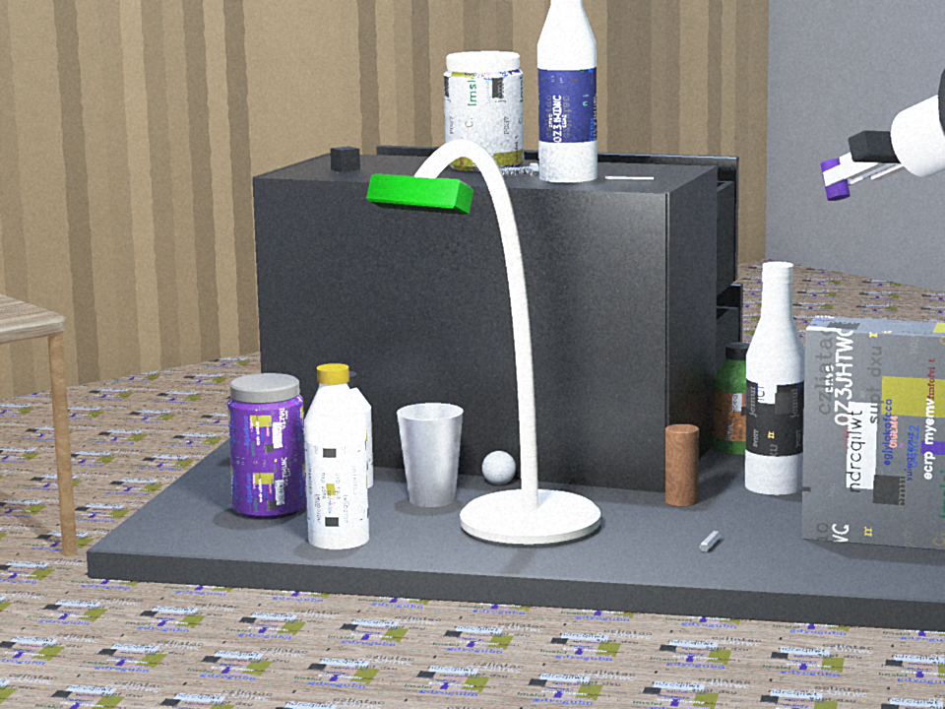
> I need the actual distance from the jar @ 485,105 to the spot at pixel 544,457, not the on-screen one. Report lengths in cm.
38
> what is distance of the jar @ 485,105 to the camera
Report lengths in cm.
217
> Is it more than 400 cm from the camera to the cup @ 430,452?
no
